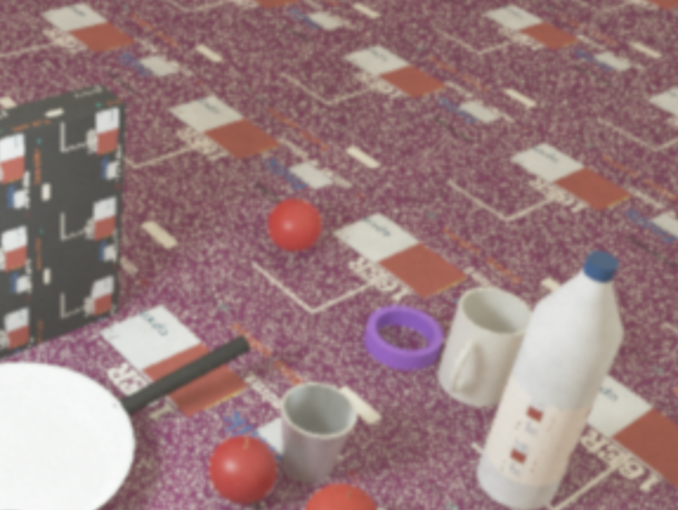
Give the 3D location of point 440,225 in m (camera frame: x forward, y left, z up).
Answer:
(1.616, -0.149, 0.043)

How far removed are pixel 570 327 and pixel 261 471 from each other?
0.34 metres

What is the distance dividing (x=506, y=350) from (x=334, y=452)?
25.3cm

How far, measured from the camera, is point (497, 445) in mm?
1172

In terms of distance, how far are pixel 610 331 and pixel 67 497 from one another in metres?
0.57

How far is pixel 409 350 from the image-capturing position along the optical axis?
1.34 meters

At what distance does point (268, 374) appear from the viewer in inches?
51.15

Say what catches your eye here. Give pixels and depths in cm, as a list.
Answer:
- bottle (553, 388): 108.9 cm
- pan (29, 440): 114.6 cm

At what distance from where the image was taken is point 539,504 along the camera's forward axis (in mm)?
1194

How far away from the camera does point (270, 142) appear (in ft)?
5.68

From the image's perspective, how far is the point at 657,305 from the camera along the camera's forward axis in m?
1.54

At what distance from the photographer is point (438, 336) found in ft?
4.50

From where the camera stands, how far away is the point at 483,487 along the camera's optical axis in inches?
47.62

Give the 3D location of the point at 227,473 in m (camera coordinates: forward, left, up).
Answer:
(1.093, 0.113, -0.224)
